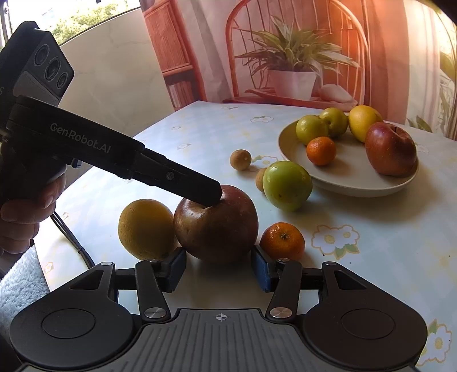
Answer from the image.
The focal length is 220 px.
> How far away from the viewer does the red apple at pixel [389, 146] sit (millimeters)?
164mm
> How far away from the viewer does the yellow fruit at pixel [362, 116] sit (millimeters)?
230mm
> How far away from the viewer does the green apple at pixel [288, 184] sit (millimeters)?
178mm
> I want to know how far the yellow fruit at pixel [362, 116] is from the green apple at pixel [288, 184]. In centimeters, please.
17.8cm
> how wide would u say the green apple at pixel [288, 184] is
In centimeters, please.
4.5cm
